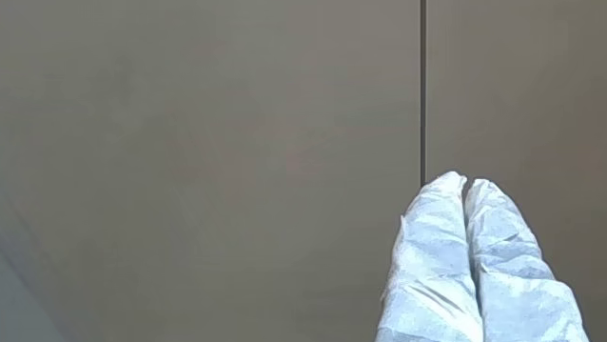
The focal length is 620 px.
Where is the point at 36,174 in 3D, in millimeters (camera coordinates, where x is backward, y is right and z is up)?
(-673, -261, -6)

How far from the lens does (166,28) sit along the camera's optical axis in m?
0.538

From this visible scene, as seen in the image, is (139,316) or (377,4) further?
(139,316)

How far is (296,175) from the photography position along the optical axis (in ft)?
2.063

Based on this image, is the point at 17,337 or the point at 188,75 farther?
the point at 17,337

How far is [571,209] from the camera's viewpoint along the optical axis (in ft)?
2.002

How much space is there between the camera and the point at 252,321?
2.671 feet

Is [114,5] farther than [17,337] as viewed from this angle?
No

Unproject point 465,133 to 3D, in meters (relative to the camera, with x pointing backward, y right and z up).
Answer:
(-0.568, 0.151, 0.035)

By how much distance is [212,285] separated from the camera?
0.770 m

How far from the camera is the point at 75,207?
27.54 inches

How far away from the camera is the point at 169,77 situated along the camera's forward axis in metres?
0.570

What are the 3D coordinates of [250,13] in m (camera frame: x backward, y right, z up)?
(-0.516, -0.038, 0.122)

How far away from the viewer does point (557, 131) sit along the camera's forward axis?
0.552 metres

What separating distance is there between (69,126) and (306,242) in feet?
0.844

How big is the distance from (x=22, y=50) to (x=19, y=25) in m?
0.025

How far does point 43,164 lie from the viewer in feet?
2.168

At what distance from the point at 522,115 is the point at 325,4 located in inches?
7.89

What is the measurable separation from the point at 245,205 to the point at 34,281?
0.310m

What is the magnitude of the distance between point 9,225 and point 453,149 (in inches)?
19.23

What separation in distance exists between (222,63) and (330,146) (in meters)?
0.123
